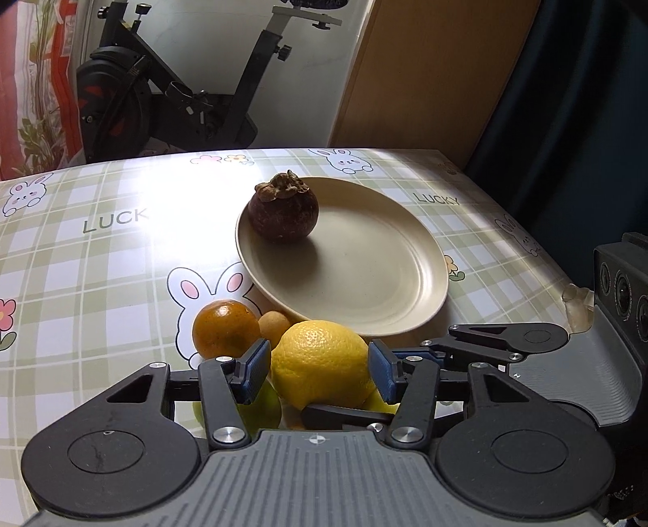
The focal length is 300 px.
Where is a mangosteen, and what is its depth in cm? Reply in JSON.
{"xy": [282, 207], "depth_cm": 23.0}
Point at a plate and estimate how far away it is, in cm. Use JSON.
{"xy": [369, 269], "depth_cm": 26.6}
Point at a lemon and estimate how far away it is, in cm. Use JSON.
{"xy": [318, 363], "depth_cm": 14.8}
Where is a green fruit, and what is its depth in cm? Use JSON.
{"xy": [264, 412], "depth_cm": 13.8}
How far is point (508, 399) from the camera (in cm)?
7.2
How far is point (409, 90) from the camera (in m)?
0.49
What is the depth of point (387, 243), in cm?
29.5
